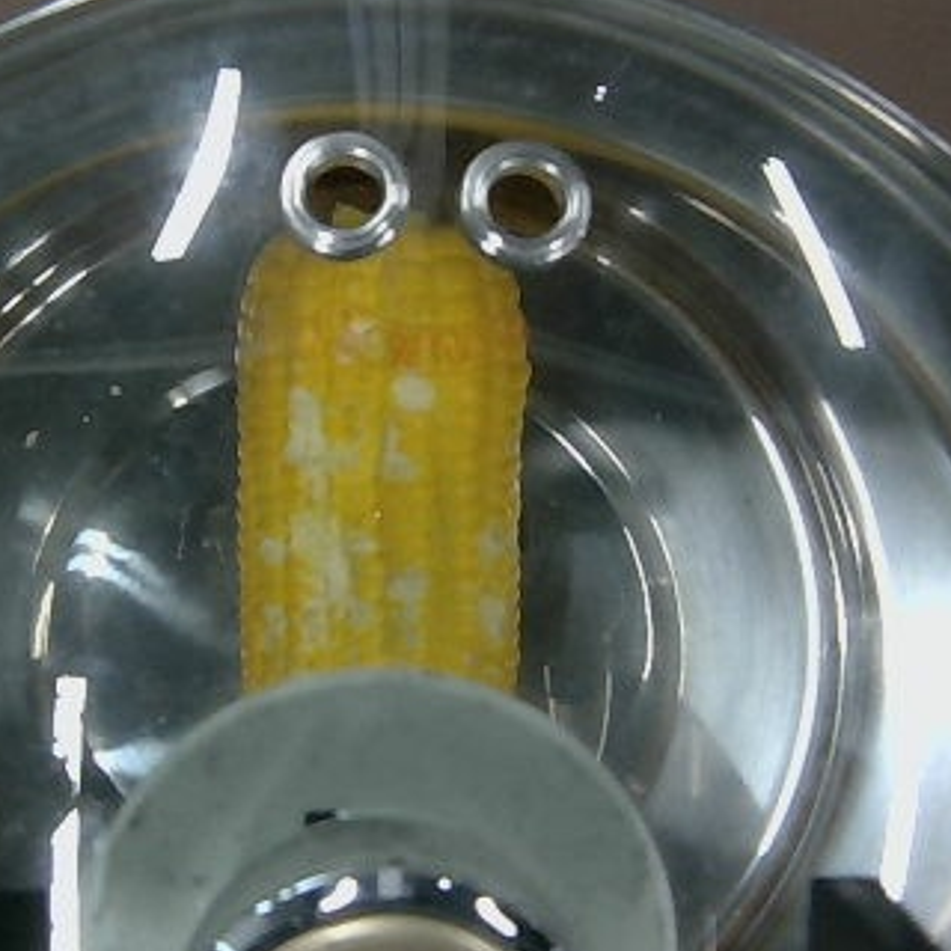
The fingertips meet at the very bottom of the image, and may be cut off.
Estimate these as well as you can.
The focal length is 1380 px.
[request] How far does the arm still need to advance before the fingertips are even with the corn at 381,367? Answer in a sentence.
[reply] The approach depth from the fingertips to the corn at 381,367 is about 7 cm.
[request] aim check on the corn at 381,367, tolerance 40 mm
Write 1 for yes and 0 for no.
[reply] 0
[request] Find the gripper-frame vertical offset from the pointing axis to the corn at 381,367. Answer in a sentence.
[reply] The up/down move of the end effector in its own frame that lines it up with the corn at 381,367 is 6 cm up.
